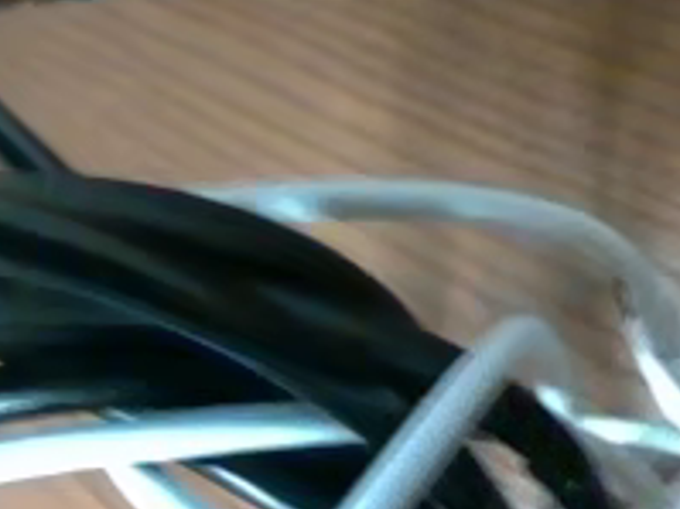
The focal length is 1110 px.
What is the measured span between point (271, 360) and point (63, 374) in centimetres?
1.9

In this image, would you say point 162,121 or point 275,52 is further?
point 162,121

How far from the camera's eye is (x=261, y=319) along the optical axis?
0.092 m

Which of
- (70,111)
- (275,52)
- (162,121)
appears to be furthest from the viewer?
(70,111)

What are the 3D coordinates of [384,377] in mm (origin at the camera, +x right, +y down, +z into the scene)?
(4, 10, 93)

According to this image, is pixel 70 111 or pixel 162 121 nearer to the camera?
pixel 162 121

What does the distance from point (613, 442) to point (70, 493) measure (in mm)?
132

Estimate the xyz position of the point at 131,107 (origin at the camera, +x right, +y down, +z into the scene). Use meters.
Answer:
(-0.037, -0.027, 0.221)

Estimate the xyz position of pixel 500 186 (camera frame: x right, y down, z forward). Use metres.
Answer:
(0.023, -0.010, 0.160)

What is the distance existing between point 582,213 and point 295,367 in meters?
0.067

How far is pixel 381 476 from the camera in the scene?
0.088m

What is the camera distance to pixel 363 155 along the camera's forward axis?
0.179 metres

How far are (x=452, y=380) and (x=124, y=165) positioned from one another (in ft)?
0.464

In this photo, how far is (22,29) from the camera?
0.807 ft

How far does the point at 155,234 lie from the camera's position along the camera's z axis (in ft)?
0.316

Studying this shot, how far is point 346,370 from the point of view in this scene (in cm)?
9.2

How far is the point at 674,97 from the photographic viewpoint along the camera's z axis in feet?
0.458

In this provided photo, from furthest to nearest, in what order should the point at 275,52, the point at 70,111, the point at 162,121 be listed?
the point at 70,111
the point at 162,121
the point at 275,52

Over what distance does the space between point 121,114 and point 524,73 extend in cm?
9.3

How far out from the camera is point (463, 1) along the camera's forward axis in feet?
0.539

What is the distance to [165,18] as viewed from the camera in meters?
0.214
